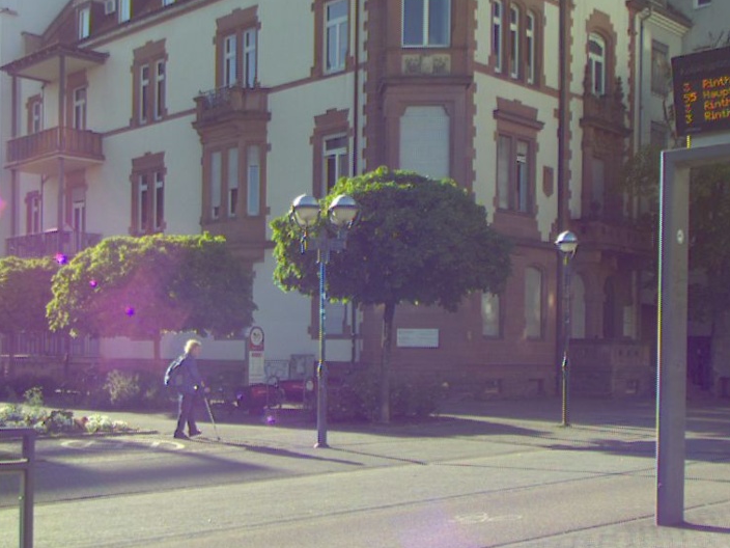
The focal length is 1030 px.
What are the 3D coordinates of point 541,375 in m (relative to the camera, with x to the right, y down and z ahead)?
(5.51, 3.14, 34.11)

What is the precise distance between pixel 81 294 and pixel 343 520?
1968 centimetres

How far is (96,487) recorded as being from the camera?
10873mm

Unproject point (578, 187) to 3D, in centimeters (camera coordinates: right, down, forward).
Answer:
(676, -265, 3543)

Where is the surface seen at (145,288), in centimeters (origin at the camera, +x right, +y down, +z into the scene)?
(-545, 31, 2517)

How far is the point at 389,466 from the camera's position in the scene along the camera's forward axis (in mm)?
13448

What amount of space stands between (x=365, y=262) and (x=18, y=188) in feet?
97.8

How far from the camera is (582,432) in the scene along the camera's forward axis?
19.7m

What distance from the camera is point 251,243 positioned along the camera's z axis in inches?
1326

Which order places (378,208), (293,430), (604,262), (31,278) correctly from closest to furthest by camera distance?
(293,430) < (378,208) < (31,278) < (604,262)

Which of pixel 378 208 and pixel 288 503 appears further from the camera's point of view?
pixel 378 208

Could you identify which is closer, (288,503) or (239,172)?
(288,503)

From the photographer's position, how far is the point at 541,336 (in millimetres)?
33780

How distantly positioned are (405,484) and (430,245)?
9349 mm

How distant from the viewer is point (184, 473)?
12145mm

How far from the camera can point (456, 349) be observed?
101ft

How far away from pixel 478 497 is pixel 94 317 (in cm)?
1783

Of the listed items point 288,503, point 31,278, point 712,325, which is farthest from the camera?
point 712,325

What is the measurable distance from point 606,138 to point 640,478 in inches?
1047

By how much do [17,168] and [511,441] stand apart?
34.8m

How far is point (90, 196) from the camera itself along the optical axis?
133 ft

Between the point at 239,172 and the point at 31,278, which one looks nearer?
the point at 31,278

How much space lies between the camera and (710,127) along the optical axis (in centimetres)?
837
